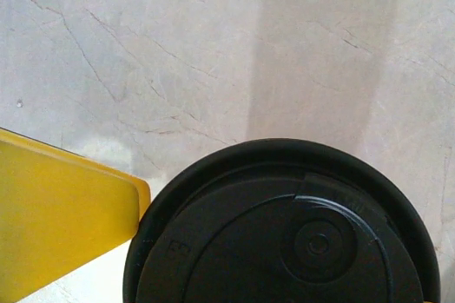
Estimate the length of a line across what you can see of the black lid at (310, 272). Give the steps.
Real size ≈ 8.6 cm
Endpoints: (126, 273), (437, 272)
Apparent size = √((437 − 126)² + (273 − 272)²) = 311 px
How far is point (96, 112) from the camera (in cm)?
20.8
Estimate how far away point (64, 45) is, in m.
0.205
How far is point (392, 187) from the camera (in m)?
0.089
